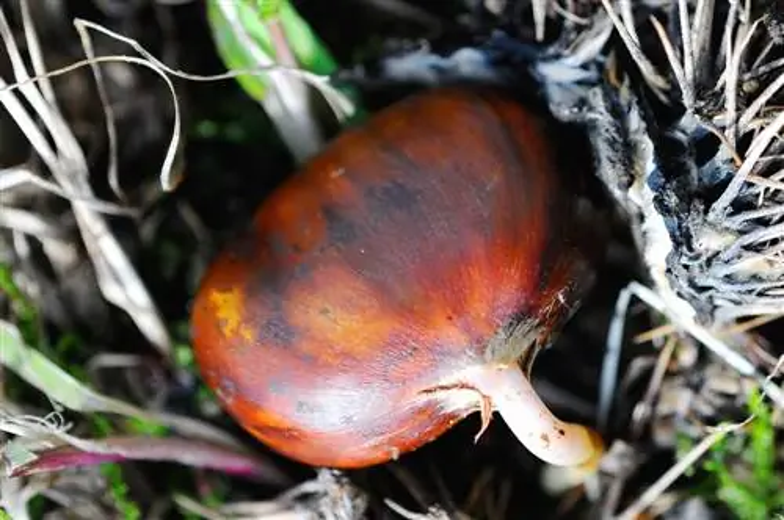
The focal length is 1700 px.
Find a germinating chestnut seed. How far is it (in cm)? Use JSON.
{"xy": [402, 288], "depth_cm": 11.0}
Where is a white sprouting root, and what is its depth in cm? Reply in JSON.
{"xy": [537, 418], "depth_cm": 11.1}
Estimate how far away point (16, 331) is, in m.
0.12
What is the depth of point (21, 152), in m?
0.13
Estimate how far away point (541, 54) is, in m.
0.12
